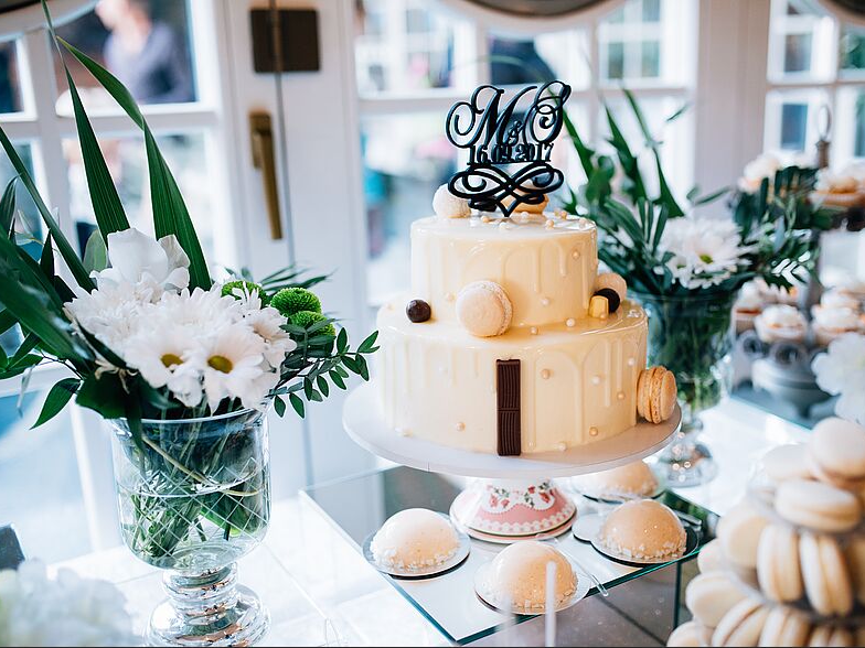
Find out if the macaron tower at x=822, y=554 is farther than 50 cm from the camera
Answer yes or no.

Yes.

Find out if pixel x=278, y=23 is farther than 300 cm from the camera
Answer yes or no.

No.

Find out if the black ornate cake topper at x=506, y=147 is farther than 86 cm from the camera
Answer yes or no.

Yes.

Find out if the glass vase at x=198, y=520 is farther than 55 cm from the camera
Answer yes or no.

Yes.

